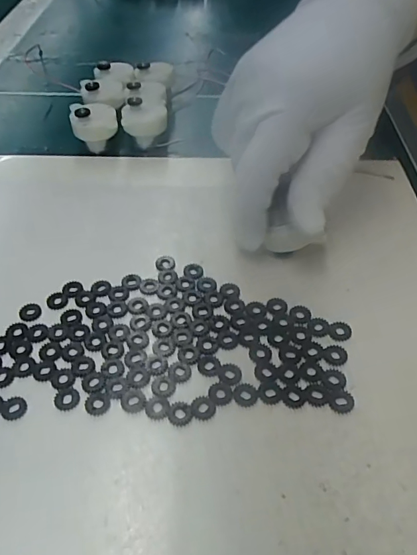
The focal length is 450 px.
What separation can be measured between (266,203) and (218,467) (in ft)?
0.418

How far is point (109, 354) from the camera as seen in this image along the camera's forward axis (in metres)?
0.212

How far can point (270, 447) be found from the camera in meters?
0.186

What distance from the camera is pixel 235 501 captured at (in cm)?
17.2

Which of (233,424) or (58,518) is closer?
(58,518)

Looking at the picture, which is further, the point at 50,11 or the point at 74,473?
the point at 50,11

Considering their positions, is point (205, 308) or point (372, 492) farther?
point (205, 308)

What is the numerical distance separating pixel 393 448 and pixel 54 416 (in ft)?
0.461

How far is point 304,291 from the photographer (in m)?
0.242

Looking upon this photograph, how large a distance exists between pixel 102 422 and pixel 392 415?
122mm

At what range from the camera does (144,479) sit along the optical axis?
6.93 inches

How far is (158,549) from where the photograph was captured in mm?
160

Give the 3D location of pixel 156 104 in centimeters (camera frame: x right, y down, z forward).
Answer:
(-3.8, -12.6, 32.8)

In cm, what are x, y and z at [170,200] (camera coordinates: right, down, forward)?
(-2.5, -5.1, 29.6)

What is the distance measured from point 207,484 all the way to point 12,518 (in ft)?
0.240

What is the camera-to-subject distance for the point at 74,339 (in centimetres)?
21.7

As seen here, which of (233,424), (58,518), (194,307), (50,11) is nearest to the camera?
(58,518)

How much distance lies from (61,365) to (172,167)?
169 millimetres

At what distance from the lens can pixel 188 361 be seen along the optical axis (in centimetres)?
21.0

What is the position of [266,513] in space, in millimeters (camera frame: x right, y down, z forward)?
(21, 88, 168)

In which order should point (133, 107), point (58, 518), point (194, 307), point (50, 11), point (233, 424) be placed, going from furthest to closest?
point (50, 11), point (133, 107), point (194, 307), point (233, 424), point (58, 518)

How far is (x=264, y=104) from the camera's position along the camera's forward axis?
21.5 centimetres

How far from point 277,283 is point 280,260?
0.057 feet
